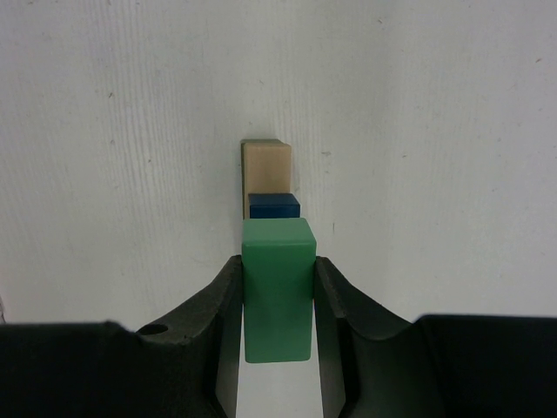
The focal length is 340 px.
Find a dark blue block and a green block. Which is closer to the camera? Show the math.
Dark blue block: at (281, 205), depth: about 18.8 cm
Green block: at (279, 246), depth: about 13.0 cm
Compare the depths: 13.0 < 18.8
Answer: green block
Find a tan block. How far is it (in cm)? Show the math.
Position in the image: (265, 158)
Endpoints: (243, 179), (290, 178)
Span in the image = sqrt((290 - 243)^2 + (179 - 178)^2) = 47 px
True span: about 3.0 cm
Depth = focal length * true span / span in the image = 340 * 3.0 / 47 = 21.7 cm
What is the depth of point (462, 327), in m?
0.034
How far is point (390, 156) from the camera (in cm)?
26.9
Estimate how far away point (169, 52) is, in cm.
22.6
